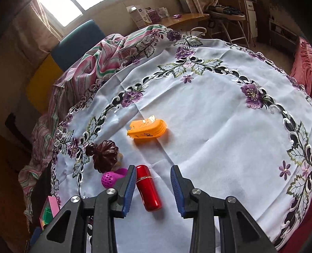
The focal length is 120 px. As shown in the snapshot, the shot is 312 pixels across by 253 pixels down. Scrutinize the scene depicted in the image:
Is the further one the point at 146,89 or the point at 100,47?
the point at 100,47

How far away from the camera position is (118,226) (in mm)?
146

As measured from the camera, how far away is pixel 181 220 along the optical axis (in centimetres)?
12.4

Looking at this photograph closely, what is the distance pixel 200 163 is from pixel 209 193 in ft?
0.15

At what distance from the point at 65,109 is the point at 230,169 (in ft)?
2.10

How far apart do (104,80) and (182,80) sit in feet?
0.89

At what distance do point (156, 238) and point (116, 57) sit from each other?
481 mm

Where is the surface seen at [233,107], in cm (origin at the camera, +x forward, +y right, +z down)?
(17.8, 13.4, -3.6)

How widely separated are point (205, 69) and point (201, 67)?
11mm

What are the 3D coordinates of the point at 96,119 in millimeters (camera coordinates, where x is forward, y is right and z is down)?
(313, -167, -21)

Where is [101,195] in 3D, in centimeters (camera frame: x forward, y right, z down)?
(6.5, -3.7, 4.6)

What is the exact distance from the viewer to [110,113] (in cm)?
29.4

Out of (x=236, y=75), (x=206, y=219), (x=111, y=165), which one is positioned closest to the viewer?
(x=206, y=219)

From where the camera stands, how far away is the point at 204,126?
18.4 cm

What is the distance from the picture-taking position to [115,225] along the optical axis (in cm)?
14.8

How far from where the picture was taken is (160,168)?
0.588ft

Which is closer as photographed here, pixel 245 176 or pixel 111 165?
pixel 245 176

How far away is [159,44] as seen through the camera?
1.097 ft

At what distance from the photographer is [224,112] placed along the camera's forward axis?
0.18 m

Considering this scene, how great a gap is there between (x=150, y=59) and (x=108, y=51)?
0.17 metres

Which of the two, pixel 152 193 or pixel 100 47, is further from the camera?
pixel 100 47

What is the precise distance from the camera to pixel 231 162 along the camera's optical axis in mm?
139

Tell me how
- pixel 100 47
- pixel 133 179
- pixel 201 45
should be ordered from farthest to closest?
pixel 100 47 > pixel 201 45 > pixel 133 179
